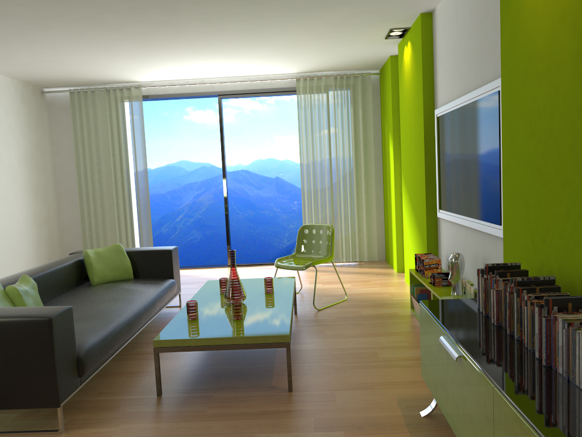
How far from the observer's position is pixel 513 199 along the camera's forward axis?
8.64 ft

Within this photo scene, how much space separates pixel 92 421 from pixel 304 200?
4658 mm

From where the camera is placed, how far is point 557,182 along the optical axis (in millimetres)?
2168

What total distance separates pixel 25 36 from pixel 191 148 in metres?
8.49

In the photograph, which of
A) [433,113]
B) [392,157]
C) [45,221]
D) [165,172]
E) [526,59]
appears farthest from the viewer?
[165,172]

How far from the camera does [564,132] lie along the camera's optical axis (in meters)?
2.09

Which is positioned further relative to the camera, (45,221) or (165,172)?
(165,172)

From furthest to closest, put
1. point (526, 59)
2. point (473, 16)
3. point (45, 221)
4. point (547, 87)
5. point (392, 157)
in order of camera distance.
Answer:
point (45, 221)
point (392, 157)
point (473, 16)
point (526, 59)
point (547, 87)

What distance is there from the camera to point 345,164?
6.94 metres

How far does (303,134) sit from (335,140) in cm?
44

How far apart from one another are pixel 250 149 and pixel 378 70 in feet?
22.0

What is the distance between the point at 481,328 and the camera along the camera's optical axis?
7.12 ft

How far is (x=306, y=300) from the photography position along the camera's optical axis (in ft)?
16.8

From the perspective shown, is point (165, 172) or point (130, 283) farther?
point (165, 172)

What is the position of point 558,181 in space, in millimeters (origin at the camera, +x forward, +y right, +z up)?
(2157, 1144, 159)

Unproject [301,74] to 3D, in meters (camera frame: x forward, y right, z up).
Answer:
(6.93, 0.14, 1.97)

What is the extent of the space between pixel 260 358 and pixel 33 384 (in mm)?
1482

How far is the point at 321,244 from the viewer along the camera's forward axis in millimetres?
5148

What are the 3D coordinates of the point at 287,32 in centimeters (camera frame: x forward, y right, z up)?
(482, -4, 178)

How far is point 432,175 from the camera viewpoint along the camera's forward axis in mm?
4557

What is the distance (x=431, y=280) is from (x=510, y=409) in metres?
2.49

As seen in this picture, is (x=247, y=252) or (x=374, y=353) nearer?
(x=374, y=353)

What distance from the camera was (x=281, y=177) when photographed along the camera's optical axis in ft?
43.6
